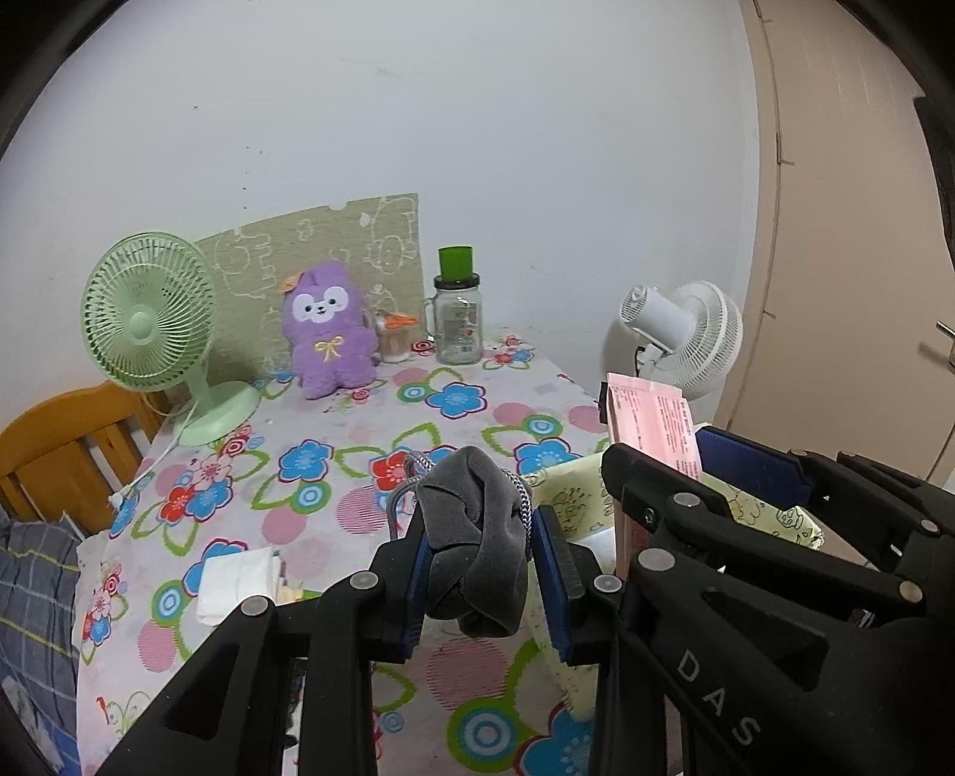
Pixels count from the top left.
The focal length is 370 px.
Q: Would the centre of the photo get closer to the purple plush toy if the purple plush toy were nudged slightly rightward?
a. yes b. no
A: a
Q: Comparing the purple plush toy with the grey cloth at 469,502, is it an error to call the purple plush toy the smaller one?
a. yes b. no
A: a
